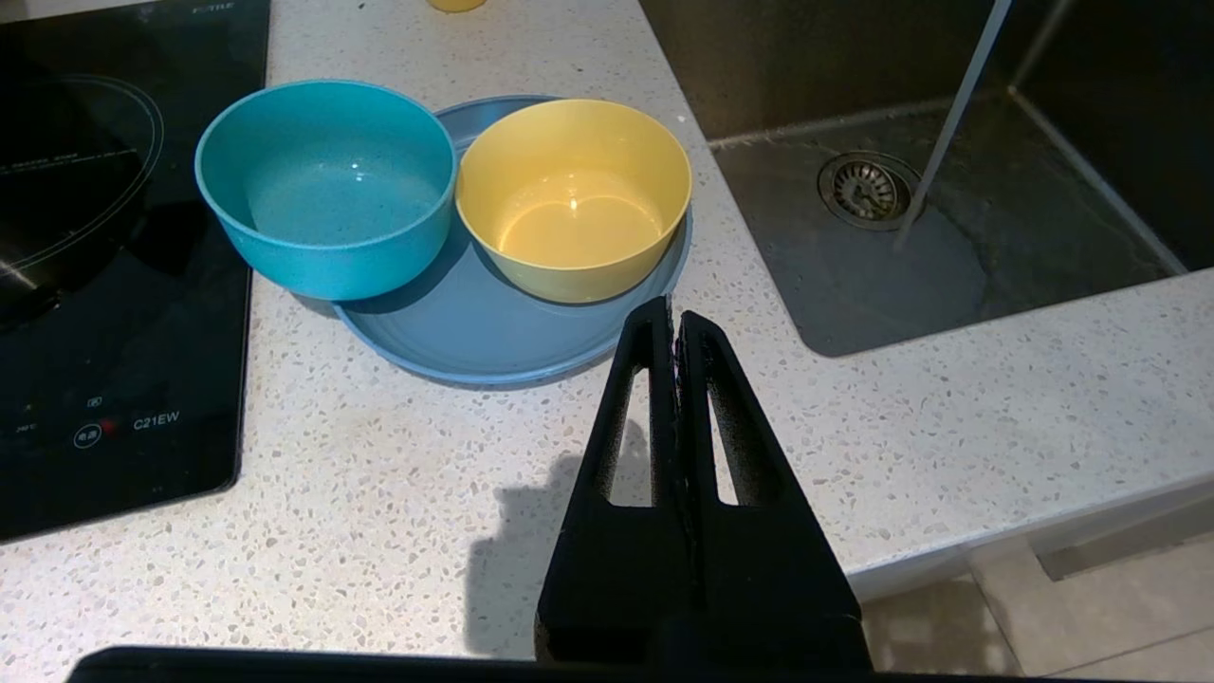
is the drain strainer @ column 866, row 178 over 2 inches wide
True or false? true
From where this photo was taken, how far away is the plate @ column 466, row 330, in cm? Its depth is about 32.1 centimetres.
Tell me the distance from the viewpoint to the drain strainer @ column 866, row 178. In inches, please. It's about 26.1 inches away.
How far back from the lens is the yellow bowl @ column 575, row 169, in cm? It's 36.2 centimetres away.
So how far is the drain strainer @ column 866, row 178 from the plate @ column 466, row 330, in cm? Just about 51.9 centimetres.
